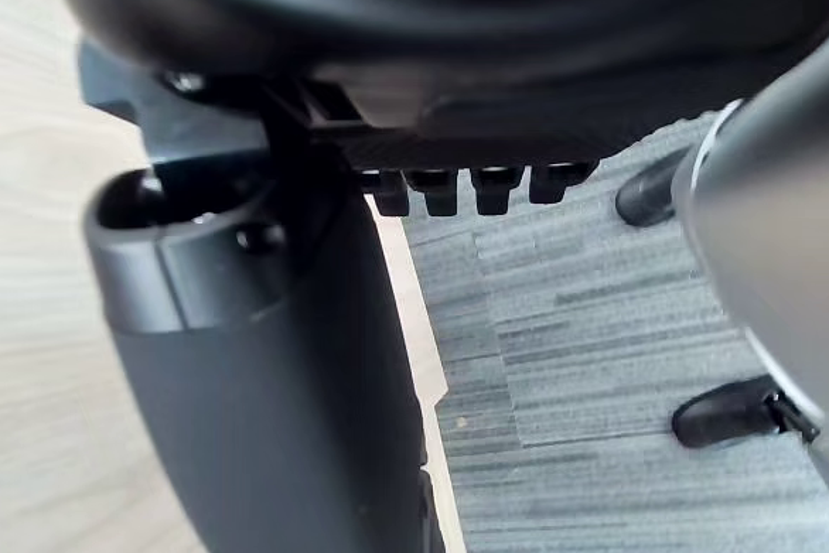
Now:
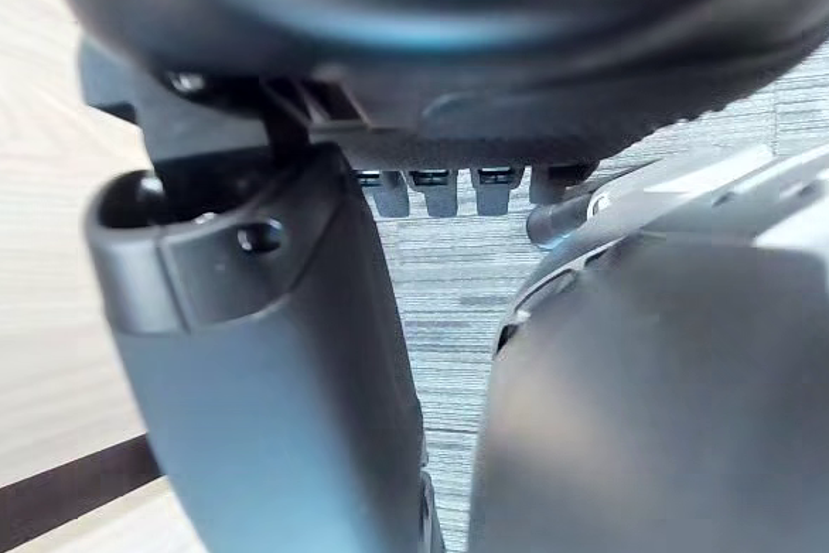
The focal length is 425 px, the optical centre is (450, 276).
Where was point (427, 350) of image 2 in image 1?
[528, 359]
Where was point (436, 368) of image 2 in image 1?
[541, 377]
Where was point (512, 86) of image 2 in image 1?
on the gripper
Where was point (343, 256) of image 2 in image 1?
on the gripper
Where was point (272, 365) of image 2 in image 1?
moved
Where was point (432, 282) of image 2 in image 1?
[520, 286]
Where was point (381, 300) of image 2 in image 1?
on the gripper
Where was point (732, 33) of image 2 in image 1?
on the gripper
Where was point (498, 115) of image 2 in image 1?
on the gripper
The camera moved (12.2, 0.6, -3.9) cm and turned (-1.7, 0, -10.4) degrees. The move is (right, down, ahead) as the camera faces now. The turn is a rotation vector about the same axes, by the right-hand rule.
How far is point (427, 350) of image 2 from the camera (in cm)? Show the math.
In image 1: (528, 359)
Lens distortion: small
Without the rotation = (528, 359) rotated by (1.7, 0, 10.4) degrees = (513, 359)
Parallax in x = 513 - 427 = 86 px
Pixels from centre = 513 - 450 = 63 px
Depth = (focal length * move right - pixels from centre * move ahead) / parallax = (425 * 12.2 - 63 * (-3.9)) / 86 = (5185 - (-245.7)) / 86 = 5430.7 / 86 = 63.1 cm
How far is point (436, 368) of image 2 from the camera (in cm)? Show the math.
In image 1: (541, 377)
Lens distortion: small
Without the rotation = (541, 377) rotated by (1.7, 0, 10.4) degrees = (522, 378)
Parallax in x = 522 - 436 = 86 px
Pixels from centre = 522 - 450 = 72 px
Depth = (focal length * move right - pixels from centre * move ahead) / parallax = (425 * 12.2 - 72 * (-3.9)) / 86 = (5185 - (-280.8)) / 86 = 5465.8 / 86 = 63.6 cm
